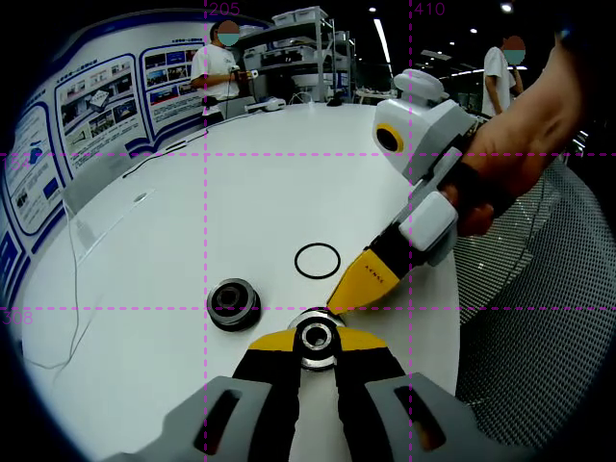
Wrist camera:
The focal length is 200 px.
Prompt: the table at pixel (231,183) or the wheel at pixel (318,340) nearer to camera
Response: the wheel

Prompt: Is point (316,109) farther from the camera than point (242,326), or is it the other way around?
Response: point (316,109)

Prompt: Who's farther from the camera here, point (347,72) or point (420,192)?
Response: point (347,72)

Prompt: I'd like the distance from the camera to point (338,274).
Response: 7.2 inches

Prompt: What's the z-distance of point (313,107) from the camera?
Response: 44.6 inches

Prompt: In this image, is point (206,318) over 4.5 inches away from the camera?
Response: yep

